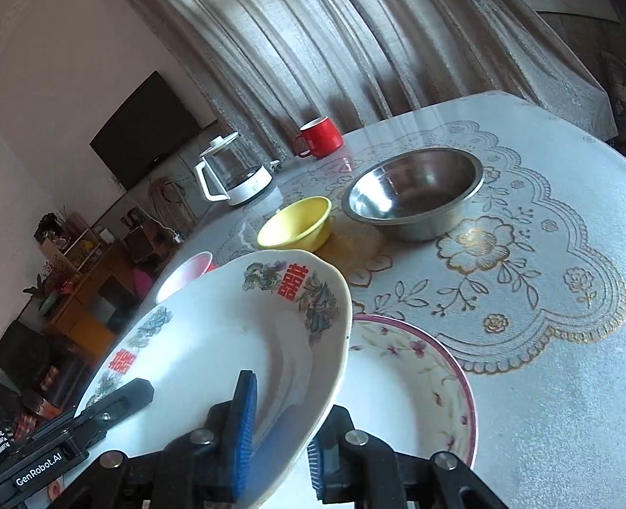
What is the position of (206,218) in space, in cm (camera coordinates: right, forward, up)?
(-31.1, 83.9, 11.4)

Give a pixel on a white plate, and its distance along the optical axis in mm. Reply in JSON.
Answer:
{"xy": [211, 349], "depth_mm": 182}

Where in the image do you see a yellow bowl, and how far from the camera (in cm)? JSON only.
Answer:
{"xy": [296, 223], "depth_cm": 46.7}

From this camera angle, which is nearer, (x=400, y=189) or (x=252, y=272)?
(x=252, y=272)

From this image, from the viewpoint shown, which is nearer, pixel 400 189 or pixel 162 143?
pixel 400 189

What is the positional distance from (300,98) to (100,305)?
2885 millimetres

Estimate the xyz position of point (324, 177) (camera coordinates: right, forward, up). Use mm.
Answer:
(27, 622, 165)

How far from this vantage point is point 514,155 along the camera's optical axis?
14.47 inches

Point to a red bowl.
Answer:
(185, 277)

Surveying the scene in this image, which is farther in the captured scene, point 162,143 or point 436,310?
point 162,143

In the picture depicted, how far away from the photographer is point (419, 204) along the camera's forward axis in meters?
0.369

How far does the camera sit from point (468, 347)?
7.91 inches

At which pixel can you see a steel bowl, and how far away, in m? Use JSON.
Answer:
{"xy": [415, 190], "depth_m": 0.371}

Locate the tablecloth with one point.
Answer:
(550, 398)

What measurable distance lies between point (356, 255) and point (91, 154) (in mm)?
2873

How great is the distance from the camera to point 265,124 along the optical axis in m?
1.869

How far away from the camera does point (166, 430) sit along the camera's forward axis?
0.138 meters

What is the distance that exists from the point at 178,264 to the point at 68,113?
259.8cm

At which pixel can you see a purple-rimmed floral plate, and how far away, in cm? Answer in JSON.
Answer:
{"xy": [410, 398], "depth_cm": 18.5}

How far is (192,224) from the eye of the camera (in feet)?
7.744

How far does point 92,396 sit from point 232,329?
0.121 metres

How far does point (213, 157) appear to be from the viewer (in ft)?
2.259

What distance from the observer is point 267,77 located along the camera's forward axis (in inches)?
64.55
